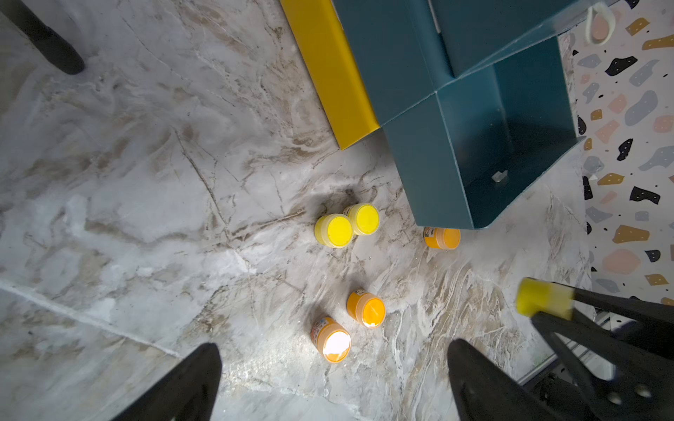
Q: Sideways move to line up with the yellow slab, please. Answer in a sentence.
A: Taken left-right from the claw, the yellow slab is located 1.9 centimeters left.
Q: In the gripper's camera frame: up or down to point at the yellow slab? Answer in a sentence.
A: Seen from the hand camera, aiming at the yellow slab calls for a shift up.
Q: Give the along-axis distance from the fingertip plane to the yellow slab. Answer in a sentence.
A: Moving straight along its axis, the tool tip reaches the level of the yellow slab after 20.7 centimeters.
